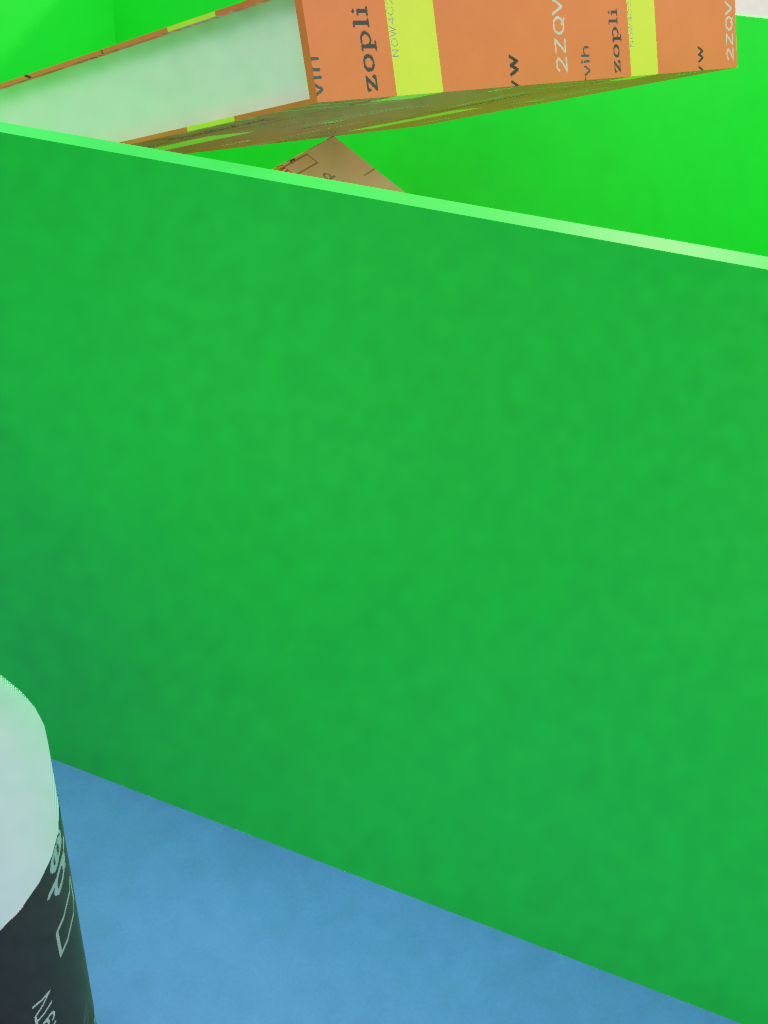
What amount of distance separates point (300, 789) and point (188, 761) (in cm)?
3.2

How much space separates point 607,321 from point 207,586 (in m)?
0.11

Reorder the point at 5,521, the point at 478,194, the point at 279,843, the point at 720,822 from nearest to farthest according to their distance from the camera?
the point at 720,822 → the point at 5,521 → the point at 279,843 → the point at 478,194

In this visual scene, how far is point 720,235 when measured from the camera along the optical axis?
43.2 centimetres

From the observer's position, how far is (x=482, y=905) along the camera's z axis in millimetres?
246

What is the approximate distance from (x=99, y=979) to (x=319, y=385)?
0.15 meters

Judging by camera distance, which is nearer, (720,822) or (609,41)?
(720,822)

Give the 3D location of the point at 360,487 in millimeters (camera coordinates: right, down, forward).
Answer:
(-5, -5, 198)

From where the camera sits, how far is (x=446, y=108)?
12.33 inches

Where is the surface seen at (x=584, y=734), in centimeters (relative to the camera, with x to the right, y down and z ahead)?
(4.0, 4.5, 20.7)

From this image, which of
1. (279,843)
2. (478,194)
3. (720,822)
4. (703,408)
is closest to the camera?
(703,408)

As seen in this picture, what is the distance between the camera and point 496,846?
9.22 inches

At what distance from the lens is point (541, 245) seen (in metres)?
0.16

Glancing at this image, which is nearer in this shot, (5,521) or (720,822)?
(720,822)

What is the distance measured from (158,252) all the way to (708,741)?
0.14m

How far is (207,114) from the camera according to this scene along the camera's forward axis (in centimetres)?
22.9

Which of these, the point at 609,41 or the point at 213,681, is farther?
the point at 609,41

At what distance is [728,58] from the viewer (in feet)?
1.11

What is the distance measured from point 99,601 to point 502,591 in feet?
0.34

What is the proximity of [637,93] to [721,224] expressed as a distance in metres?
0.06

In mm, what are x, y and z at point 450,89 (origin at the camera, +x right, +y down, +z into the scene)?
(15, -96, 234)

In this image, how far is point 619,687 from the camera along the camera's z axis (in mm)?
198

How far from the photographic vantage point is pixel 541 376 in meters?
0.17
